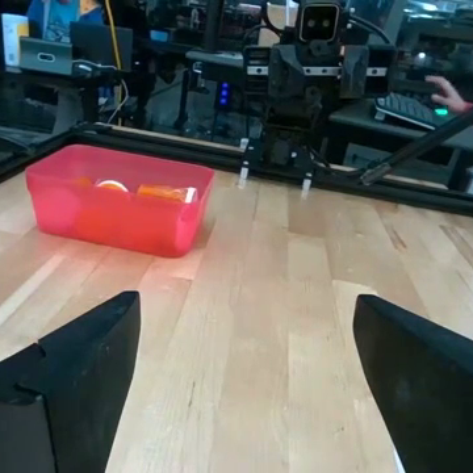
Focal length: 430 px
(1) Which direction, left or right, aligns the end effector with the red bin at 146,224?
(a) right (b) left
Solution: (b) left
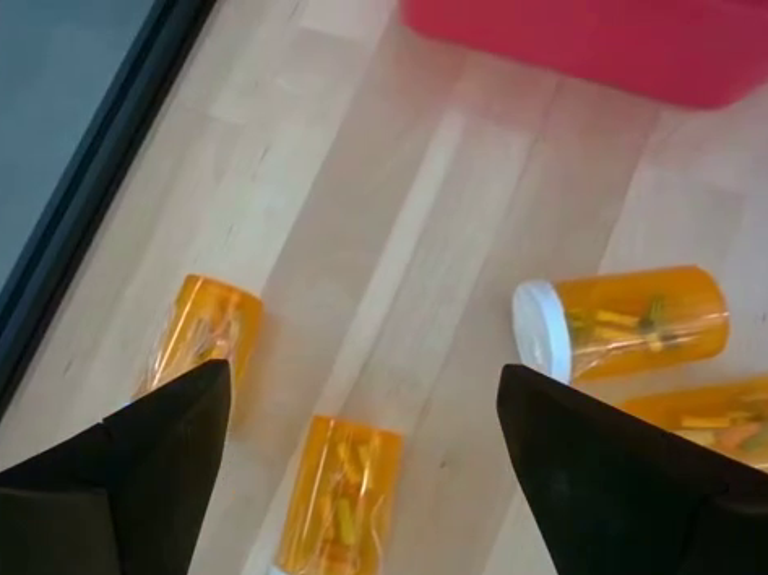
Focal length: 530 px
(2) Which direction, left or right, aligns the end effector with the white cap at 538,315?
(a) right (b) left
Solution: (a) right
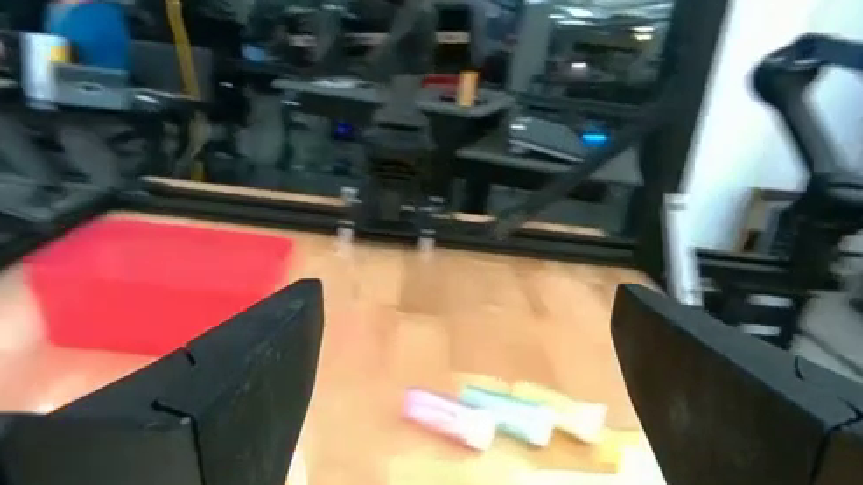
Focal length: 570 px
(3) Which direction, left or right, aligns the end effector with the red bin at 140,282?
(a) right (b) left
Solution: (b) left
